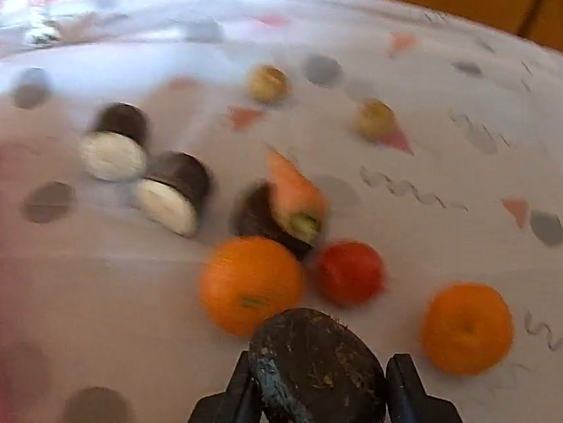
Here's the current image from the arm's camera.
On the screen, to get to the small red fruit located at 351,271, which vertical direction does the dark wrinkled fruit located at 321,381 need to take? up
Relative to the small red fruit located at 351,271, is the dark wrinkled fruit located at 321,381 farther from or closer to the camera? closer
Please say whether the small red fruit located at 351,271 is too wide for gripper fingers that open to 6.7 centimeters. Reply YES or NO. NO.
